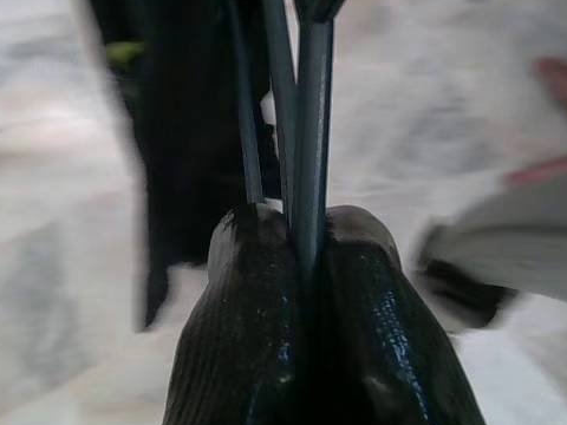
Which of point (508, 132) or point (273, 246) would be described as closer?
point (273, 246)

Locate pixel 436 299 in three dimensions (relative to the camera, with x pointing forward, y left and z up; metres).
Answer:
(0.399, -0.125, -0.071)

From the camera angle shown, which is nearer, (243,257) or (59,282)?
(243,257)

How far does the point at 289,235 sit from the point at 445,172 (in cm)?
85.1

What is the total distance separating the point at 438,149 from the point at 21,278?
2.484 feet

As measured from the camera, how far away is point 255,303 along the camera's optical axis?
62 millimetres

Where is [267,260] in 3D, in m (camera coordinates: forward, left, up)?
(0.069, 0.002, -0.007)

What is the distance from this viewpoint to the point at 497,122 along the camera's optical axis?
913mm

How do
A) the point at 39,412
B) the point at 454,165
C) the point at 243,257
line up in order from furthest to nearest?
the point at 454,165 → the point at 39,412 → the point at 243,257

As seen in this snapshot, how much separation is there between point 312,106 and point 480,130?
91.4cm

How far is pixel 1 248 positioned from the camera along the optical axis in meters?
0.768

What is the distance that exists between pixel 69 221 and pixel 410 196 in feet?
1.934

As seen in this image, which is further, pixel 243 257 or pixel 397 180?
pixel 397 180

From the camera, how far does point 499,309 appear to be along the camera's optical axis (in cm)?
36.3

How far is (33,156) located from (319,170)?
0.849 m

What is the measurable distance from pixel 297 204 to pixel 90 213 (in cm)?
78.4

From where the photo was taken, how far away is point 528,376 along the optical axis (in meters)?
0.833

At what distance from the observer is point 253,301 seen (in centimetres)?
6.3

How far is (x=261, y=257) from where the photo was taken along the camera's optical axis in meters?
0.069

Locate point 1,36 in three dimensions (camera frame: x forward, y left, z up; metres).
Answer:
(0.840, 0.520, 0.326)

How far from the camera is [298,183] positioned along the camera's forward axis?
77 millimetres

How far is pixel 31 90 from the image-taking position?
0.823m

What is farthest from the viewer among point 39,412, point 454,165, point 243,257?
point 454,165
